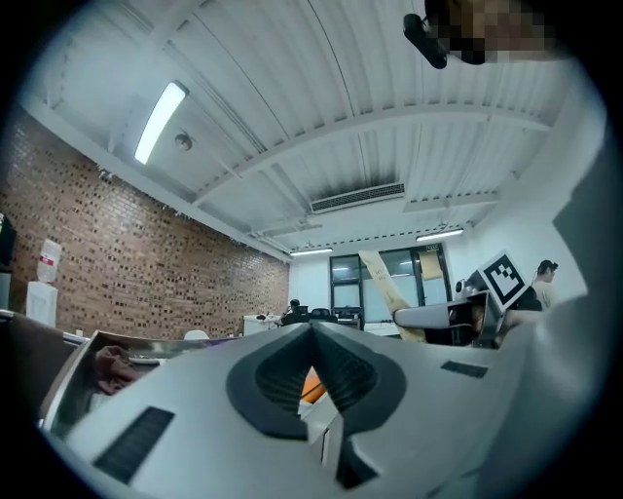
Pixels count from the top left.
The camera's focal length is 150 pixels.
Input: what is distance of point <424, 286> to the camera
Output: 179.3 inches
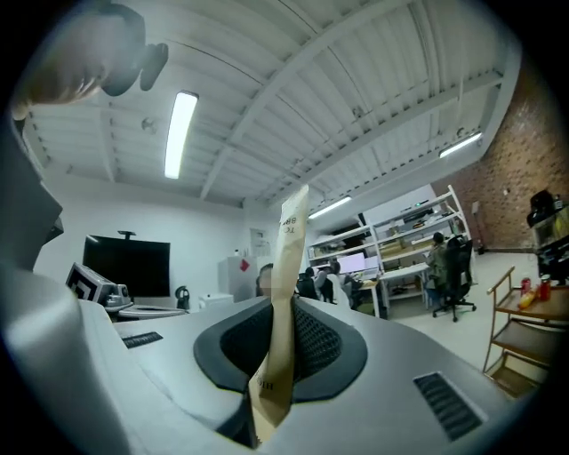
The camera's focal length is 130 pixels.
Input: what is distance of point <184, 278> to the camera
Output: 96.8 inches
